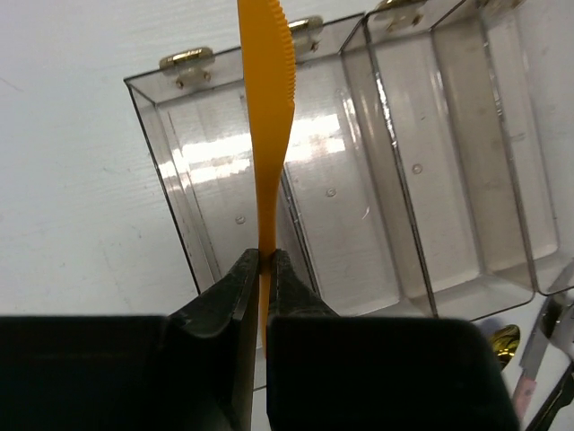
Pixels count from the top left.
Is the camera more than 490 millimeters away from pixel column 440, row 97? No
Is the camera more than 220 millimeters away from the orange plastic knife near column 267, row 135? No
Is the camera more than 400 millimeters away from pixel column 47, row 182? No
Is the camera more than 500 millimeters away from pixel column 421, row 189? No
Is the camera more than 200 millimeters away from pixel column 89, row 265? Yes
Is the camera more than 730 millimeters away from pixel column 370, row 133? No
